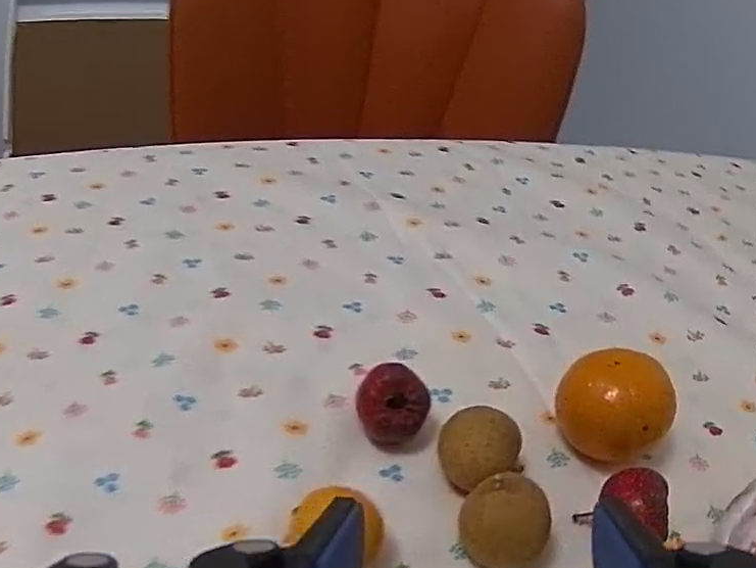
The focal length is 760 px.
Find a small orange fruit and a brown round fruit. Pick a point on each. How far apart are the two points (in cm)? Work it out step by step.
Small orange fruit: at (613, 400), depth ≈ 24.1 cm
Brown round fruit: at (505, 520), depth ≈ 20.5 cm
Offset across the image ≈ 4.7 cm
Depth offset = 24.1 - 20.5 = 3.6 cm
Total distance = sqrt(offset across the image^2 + depth offset^2) = sqrt(4.7^2 + 3.6^2) = 5.9 cm
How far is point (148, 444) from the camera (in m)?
0.222
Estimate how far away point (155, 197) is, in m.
0.342
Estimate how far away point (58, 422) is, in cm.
22.0
